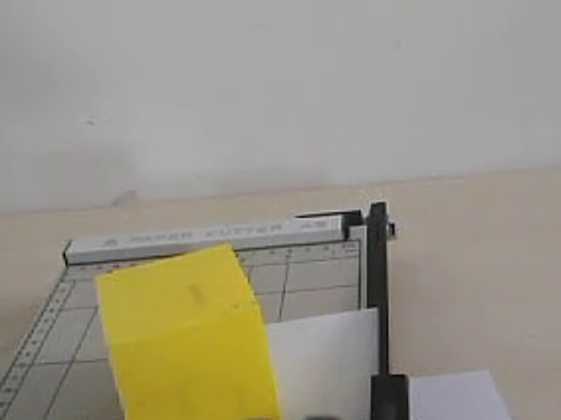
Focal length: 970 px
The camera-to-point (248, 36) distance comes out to 66.0 centimetres.
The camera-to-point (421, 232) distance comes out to 62.5 centimetres.
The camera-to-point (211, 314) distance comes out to 37.8 centimetres.
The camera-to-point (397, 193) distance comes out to 68.5 centimetres.
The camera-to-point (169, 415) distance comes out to 38.4 centimetres.
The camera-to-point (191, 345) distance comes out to 37.6 centimetres.
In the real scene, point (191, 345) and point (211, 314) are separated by 1.4 centimetres, point to point.
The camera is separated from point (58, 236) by 69.6 centimetres.
